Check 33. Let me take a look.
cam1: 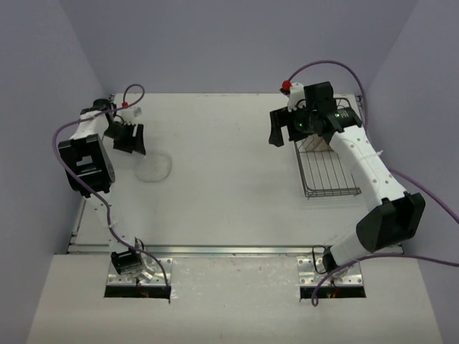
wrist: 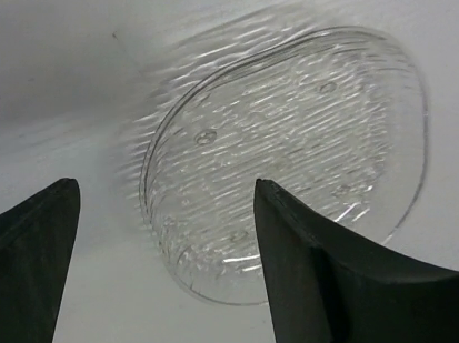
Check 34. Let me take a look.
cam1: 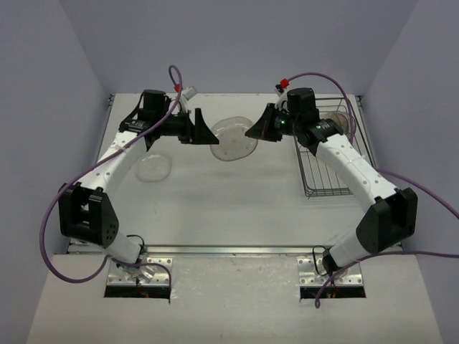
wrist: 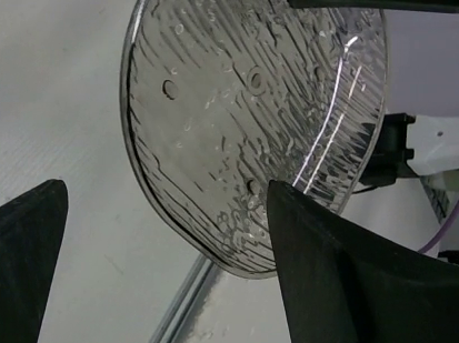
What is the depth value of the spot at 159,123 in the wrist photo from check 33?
19.5 centimetres
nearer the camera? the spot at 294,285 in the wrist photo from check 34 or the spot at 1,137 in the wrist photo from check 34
the spot at 294,285 in the wrist photo from check 34
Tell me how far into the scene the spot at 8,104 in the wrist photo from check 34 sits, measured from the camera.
33.6 centimetres
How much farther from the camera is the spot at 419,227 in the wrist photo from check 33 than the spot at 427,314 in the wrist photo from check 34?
23.6 centimetres
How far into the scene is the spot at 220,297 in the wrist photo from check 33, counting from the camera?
26.3 centimetres
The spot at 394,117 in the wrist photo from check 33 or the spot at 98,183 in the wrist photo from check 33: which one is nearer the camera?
the spot at 98,183 in the wrist photo from check 33
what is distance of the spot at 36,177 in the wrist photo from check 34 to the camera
35.4 centimetres
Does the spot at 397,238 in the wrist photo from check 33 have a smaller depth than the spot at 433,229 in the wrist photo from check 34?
yes
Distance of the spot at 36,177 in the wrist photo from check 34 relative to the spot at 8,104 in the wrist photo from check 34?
6.5 centimetres
